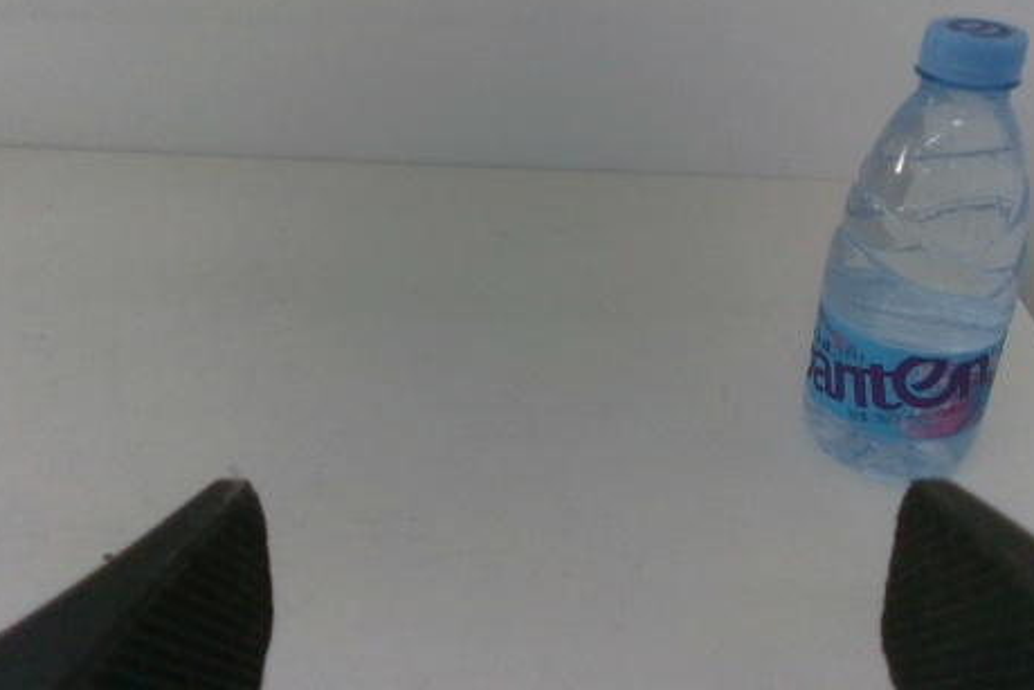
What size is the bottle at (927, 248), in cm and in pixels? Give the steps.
Actual size ~ 16.6 cm
Edge pixels: (882, 478), (973, 20)
Apparent size = sqrt((973 - 882)**2 + (478 - 20)**2) = 467 px
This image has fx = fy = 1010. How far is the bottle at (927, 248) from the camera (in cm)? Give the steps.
Distance = focal length * actual size / apparent size = 1010 * 16.6 / 467 = 35.9 cm
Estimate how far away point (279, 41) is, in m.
0.611
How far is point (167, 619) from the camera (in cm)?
9.1
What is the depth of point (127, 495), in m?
0.365
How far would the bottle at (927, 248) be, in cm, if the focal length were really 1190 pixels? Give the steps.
Distance = focal length * actual size / apparent size = 1190 * 16.6 / 467 = 42.3 cm
